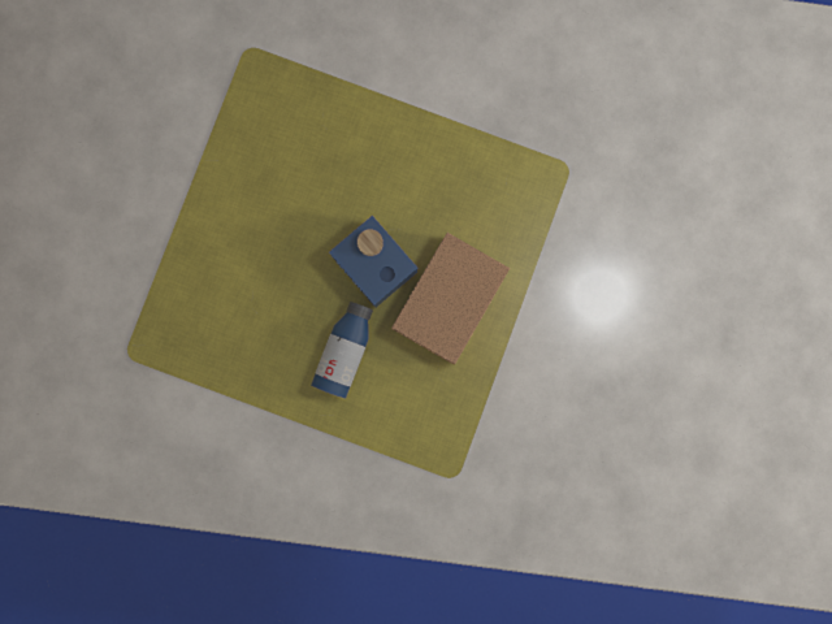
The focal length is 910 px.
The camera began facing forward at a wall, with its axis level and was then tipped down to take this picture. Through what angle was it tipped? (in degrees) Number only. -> 86
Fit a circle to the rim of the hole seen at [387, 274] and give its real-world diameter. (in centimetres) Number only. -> 2
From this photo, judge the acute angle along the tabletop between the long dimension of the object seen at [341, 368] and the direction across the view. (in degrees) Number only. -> 69
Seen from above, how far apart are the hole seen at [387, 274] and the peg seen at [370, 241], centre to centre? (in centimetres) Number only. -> 4
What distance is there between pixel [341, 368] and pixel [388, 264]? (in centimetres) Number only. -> 13
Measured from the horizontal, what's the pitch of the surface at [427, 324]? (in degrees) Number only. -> 0
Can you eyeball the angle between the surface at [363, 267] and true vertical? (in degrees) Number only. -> 90
